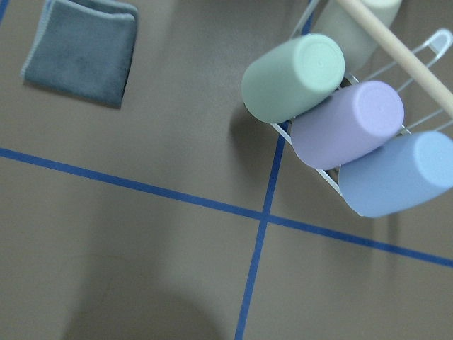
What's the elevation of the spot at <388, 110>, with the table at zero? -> 15.2 cm.
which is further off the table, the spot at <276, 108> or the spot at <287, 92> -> The spot at <287, 92>.
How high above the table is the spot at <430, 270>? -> 0.0 cm.
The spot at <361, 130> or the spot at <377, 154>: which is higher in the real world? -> The spot at <361, 130>.
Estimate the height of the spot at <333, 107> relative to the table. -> 13.3 cm.
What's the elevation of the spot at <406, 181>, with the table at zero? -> 13.8 cm.
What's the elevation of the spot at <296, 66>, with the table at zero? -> 15.6 cm.
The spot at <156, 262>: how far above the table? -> 0.0 cm.
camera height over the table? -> 41.9 cm.
